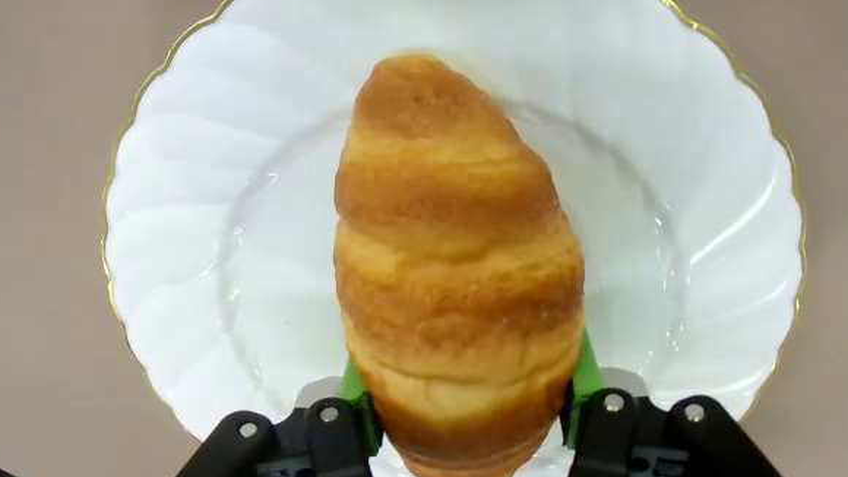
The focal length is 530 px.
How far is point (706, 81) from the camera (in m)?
0.115
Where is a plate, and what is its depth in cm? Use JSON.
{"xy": [670, 161], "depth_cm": 12.6}
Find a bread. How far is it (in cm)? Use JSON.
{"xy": [459, 261], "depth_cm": 10.2}
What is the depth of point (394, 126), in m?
0.106
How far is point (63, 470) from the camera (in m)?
0.234
